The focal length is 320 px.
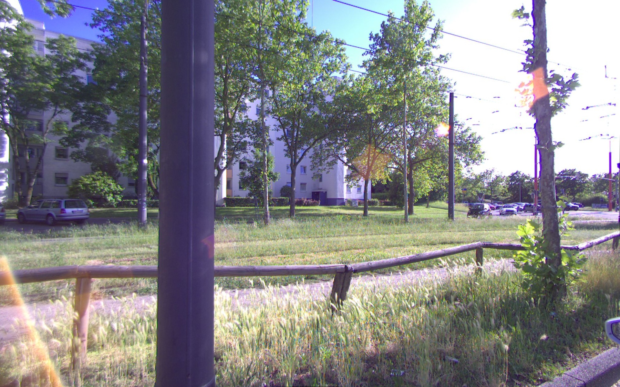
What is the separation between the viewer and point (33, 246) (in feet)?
28.4

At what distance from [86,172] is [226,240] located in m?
35.1

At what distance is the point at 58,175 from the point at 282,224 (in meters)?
33.2

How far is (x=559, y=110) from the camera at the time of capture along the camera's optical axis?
14.4 ft

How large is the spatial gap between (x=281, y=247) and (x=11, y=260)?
220 inches

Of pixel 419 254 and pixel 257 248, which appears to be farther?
pixel 257 248

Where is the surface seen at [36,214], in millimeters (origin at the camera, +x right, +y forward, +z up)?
(-15356, 17713, -981)

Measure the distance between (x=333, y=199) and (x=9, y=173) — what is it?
128ft

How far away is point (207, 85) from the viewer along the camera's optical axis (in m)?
1.96

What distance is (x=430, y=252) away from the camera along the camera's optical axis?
7603 mm

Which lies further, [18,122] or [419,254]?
[18,122]

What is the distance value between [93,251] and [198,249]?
8.73ft

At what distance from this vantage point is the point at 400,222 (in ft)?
50.5

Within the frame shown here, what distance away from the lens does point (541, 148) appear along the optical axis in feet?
14.1

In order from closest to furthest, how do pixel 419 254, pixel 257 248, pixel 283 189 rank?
pixel 419 254, pixel 257 248, pixel 283 189

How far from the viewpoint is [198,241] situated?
9.64m

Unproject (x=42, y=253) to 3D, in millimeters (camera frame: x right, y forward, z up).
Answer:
(-6254, 7363, -1286)

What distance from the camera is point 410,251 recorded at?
8208 millimetres

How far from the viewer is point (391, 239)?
1038cm

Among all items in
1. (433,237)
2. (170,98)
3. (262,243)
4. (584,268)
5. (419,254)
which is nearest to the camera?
(170,98)

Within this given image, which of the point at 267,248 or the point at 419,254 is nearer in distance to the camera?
the point at 419,254

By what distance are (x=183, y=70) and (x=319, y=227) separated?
11.7m

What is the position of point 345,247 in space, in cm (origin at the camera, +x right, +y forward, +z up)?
(91, 883, -139)
